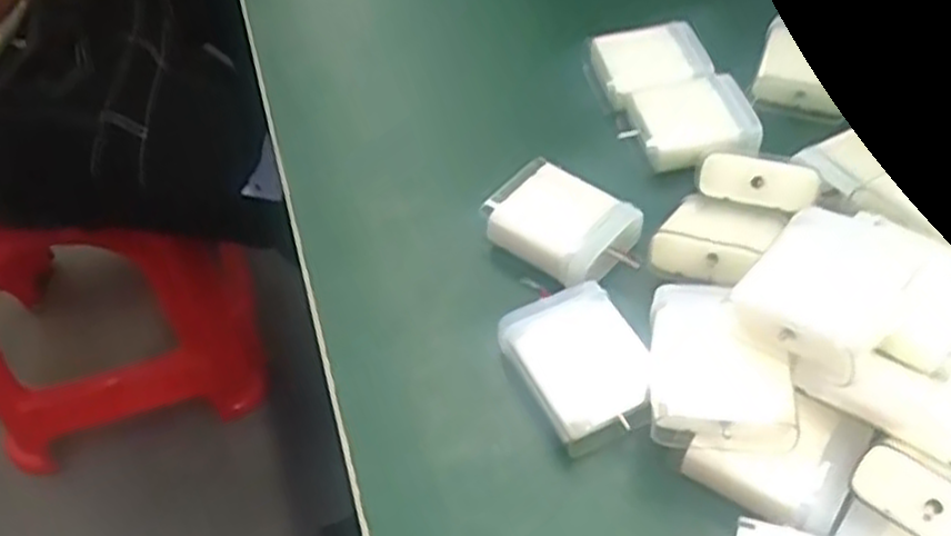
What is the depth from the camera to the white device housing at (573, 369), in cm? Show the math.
Opposite edges: (539, 299), (628, 432)
True size parallel to the image plane ≈ 5.4 cm
Size in pixels = sqrt((628 - 539)^2 + (432 - 299)^2) = 160 px
Focal length ≈ 850 px
Distance from the camera = focal length * true size / size in pixels = 850 * 5.4 / 160 = 28.7 cm
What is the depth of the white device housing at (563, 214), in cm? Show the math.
Opposite edges: (493, 193), (637, 267)
True size parallel to the image plane ≈ 6.3 cm
Size in pixels = sqrt((637 - 493)^2 + (267 - 193)^2) = 162 px
Distance from the camera = focal length * true size / size in pixels = 850 * 6.3 / 162 = 33.1 cm
